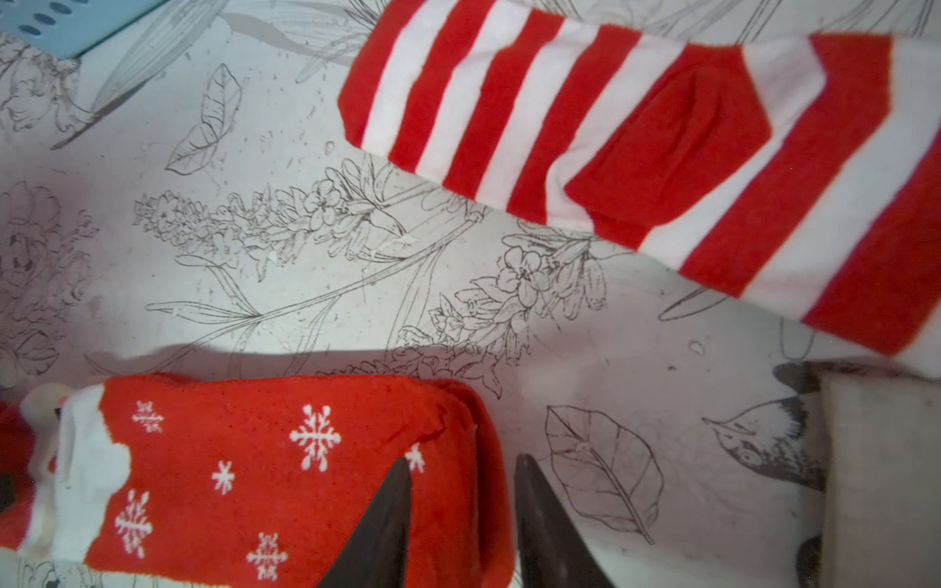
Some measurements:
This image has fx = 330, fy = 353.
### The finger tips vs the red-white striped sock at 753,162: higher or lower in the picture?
lower

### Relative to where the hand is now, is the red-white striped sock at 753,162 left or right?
right

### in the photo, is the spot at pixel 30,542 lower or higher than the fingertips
lower

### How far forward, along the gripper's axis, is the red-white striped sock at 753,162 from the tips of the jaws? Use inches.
1.6 in

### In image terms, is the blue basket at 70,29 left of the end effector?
yes

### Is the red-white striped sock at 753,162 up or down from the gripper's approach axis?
up

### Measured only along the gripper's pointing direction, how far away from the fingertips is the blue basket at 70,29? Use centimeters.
19.0 cm

